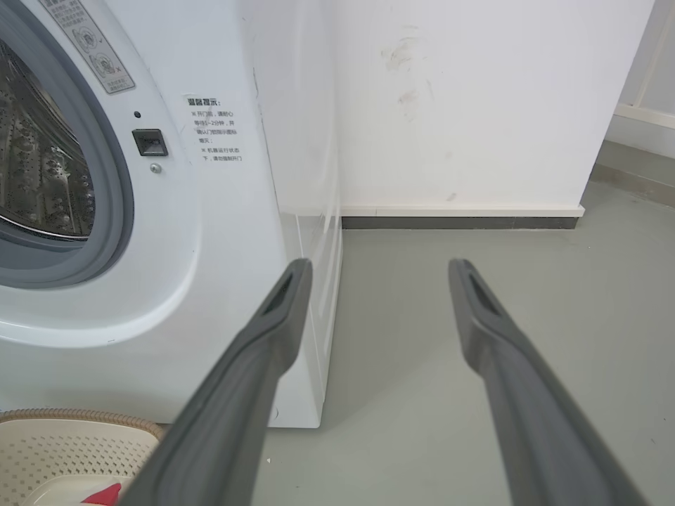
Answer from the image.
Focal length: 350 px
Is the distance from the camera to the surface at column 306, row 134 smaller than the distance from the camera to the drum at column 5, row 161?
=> Yes
